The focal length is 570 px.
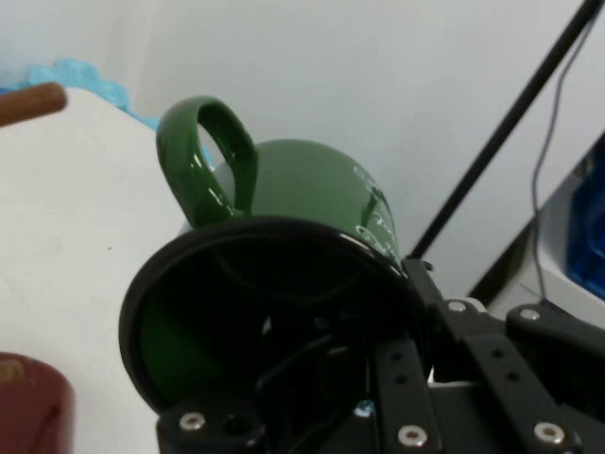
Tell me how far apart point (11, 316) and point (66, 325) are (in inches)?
1.54

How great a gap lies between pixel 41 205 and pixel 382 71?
2.041ft

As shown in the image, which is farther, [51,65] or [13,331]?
[51,65]

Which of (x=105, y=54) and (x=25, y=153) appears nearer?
(x=25, y=153)

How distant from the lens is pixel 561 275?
109.8 centimetres

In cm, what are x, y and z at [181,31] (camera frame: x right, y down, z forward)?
(-21.6, -34.5, 102.0)

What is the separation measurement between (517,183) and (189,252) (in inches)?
38.05

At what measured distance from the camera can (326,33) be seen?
953 millimetres

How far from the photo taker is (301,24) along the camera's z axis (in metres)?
0.956

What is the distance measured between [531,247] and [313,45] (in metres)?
0.604

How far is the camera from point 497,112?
0.952 m

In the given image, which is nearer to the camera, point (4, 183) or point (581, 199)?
point (4, 183)

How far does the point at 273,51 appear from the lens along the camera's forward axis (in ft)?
3.263

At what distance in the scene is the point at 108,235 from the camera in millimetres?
529

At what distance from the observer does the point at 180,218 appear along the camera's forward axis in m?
0.584

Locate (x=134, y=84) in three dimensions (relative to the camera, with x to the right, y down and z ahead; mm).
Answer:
(-319, -269, 1092)

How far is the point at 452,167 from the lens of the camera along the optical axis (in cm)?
102.5

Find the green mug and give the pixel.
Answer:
[273,312]
